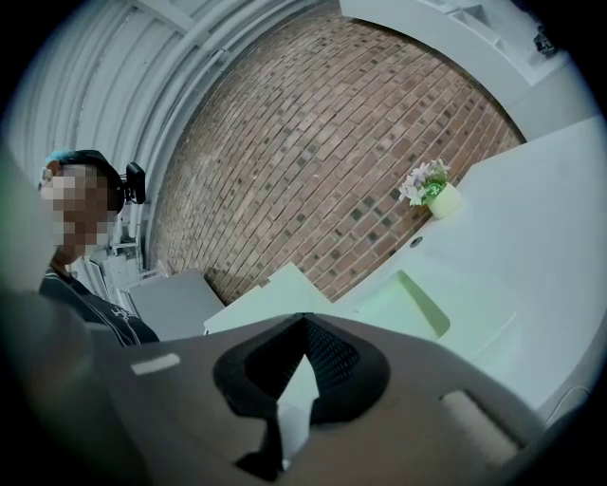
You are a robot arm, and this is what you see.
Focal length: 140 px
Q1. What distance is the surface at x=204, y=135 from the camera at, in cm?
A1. 78.8 cm

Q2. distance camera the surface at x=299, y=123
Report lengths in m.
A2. 0.593 m

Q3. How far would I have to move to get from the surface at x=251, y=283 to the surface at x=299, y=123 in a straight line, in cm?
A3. 91.8 cm

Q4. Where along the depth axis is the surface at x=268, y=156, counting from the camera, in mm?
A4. 668 mm

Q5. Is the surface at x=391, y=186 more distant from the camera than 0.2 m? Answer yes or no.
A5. yes

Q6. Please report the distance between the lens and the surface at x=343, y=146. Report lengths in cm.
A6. 55.6 cm

